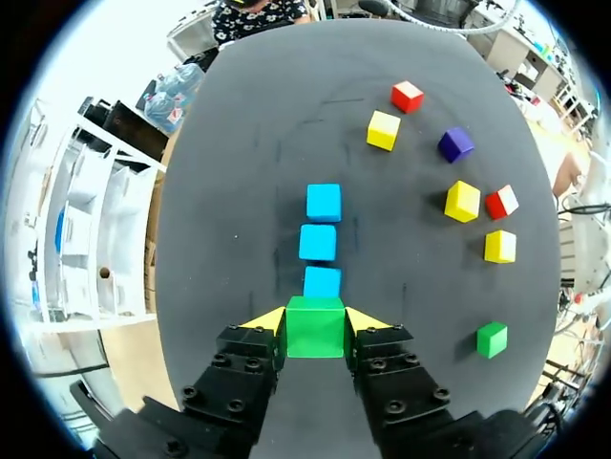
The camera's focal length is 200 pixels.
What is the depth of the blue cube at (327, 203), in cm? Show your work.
Real span ≈ 3.0 cm
Opposite edges: (306, 203), (340, 203)
Apparent span = 340 - 306 = 34 px
Depth = focal length × real span / apparent span = 200 × 3.0 / 34 = 17.6 cm
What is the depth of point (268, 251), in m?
0.213
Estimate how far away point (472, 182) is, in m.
0.185
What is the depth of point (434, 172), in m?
0.195
